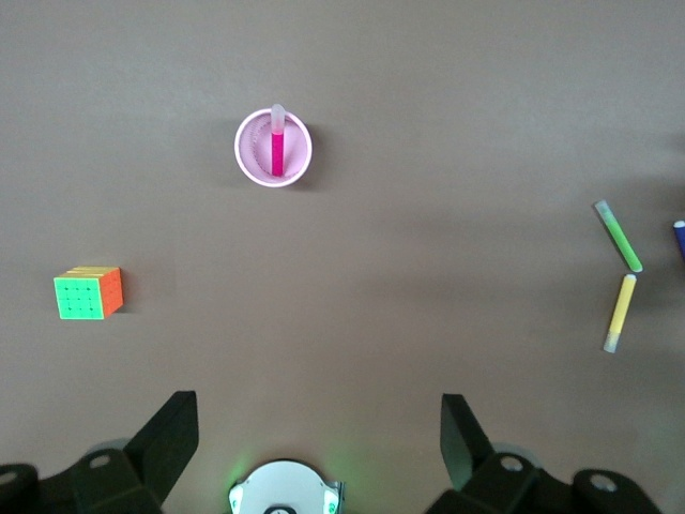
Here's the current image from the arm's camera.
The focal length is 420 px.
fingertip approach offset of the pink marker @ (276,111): 313 millimetres
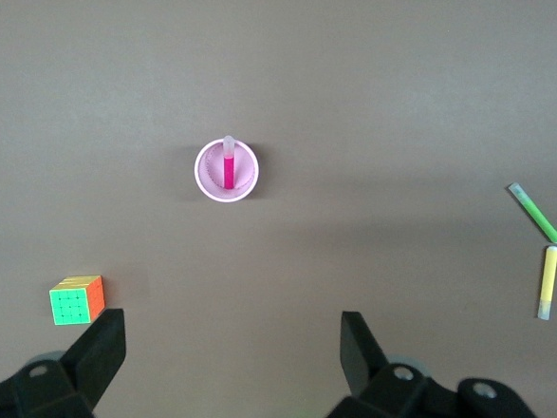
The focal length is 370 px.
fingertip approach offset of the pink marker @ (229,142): 342 millimetres
